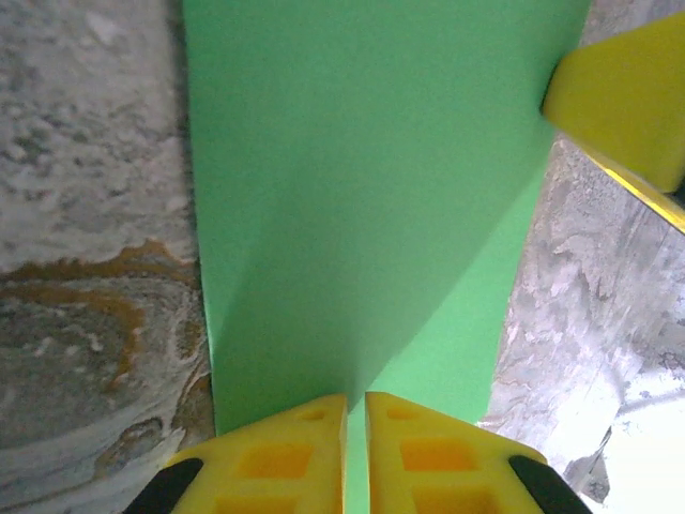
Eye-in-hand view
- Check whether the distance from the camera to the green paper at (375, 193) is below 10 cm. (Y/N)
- Y
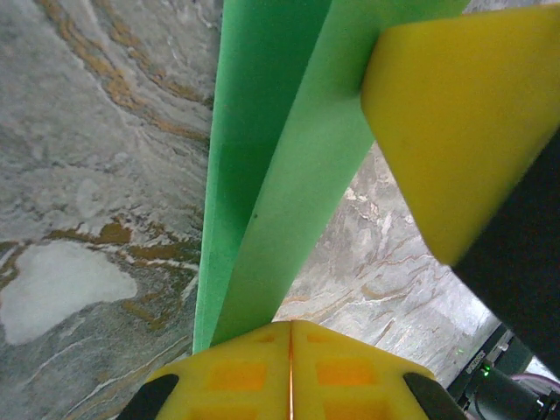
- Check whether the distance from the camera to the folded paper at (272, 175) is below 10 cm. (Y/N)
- Y
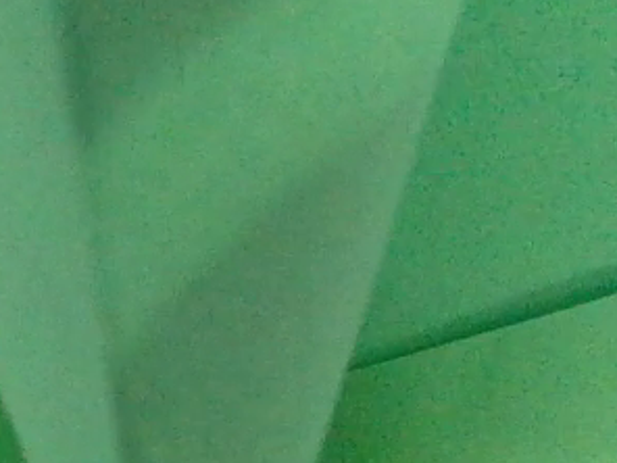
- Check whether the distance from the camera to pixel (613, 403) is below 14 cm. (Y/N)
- Y
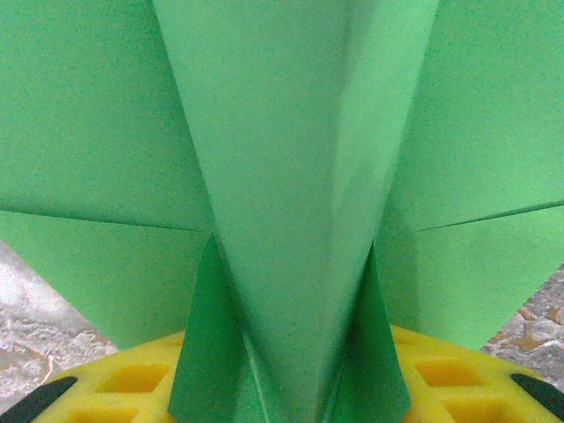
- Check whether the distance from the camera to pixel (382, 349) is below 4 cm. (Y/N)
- N
